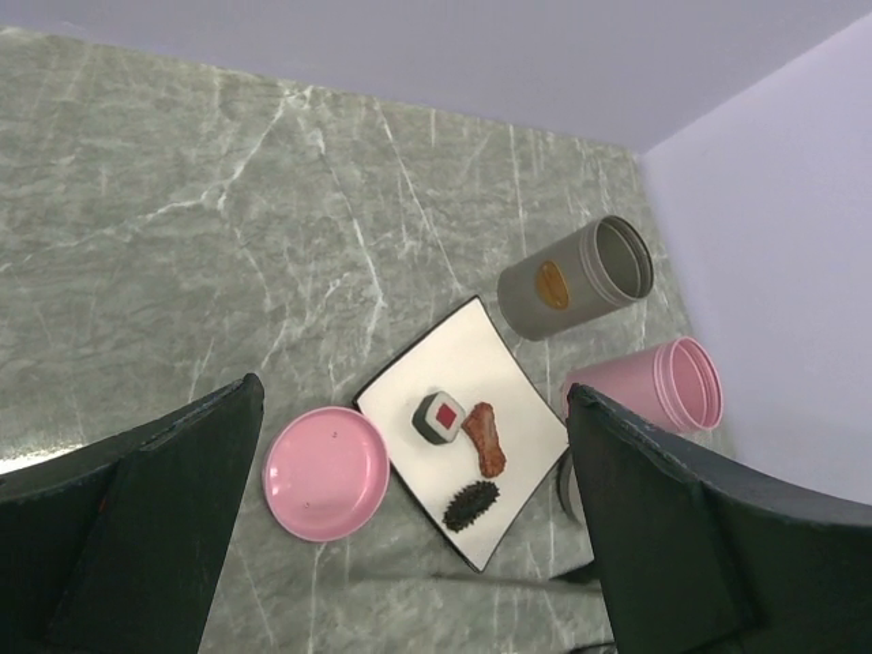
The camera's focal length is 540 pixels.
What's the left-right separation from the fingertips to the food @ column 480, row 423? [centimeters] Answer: For the food @ column 480, row 423: 5.3 cm right.
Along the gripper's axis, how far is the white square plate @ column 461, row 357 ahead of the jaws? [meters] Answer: Roughly 0.276 m.
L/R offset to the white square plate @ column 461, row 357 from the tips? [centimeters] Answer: About 3.2 cm right.
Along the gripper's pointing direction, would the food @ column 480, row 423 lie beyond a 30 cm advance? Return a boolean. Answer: False
